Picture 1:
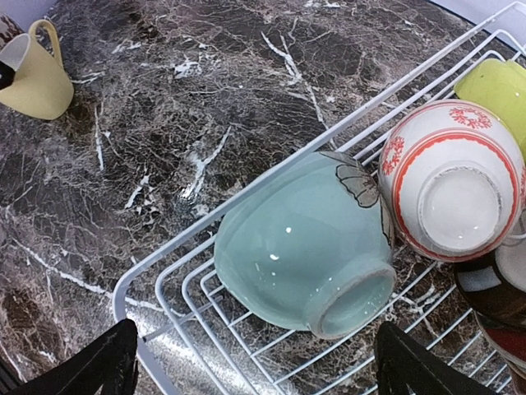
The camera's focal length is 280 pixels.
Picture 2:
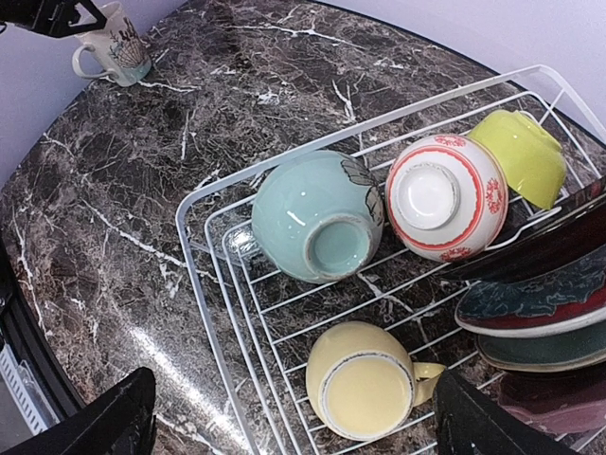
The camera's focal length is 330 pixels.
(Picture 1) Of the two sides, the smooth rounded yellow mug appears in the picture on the left.
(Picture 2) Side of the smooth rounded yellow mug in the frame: right.
